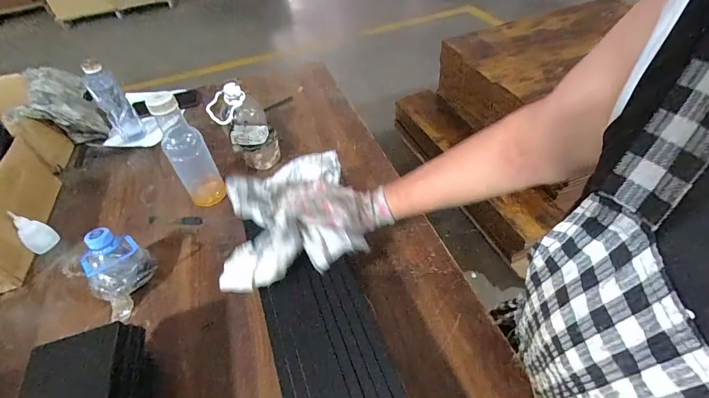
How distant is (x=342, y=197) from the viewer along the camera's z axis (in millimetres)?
478

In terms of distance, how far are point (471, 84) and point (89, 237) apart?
49.98 inches

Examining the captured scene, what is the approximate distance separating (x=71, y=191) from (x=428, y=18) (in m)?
2.241

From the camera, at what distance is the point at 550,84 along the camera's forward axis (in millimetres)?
1188

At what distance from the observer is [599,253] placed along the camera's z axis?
0.722 feet

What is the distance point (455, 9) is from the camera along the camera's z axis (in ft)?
8.222

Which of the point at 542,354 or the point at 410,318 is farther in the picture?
the point at 410,318

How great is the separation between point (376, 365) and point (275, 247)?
6.76 inches

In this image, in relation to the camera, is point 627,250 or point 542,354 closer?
point 627,250

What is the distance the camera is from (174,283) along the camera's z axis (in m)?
0.531

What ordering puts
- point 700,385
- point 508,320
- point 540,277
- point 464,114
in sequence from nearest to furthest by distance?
1. point 700,385
2. point 540,277
3. point 508,320
4. point 464,114

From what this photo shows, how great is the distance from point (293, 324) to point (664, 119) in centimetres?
35.8

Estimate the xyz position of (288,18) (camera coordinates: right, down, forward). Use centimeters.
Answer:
(-42.5, -116.5, 225.7)

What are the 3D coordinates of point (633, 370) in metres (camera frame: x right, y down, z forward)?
(0.156, 0.096, 0.196)

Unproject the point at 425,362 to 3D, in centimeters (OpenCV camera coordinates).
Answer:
(8.8, 20.3, 43.2)

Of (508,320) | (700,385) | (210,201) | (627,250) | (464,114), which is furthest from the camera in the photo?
(464,114)

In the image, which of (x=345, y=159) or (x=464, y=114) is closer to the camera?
(x=345, y=159)

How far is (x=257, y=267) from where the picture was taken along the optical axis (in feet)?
1.332

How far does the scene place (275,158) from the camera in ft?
2.296

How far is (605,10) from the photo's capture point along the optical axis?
1447mm

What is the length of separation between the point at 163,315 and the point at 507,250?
1160mm

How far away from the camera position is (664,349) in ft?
0.589

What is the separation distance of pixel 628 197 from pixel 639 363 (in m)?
0.091
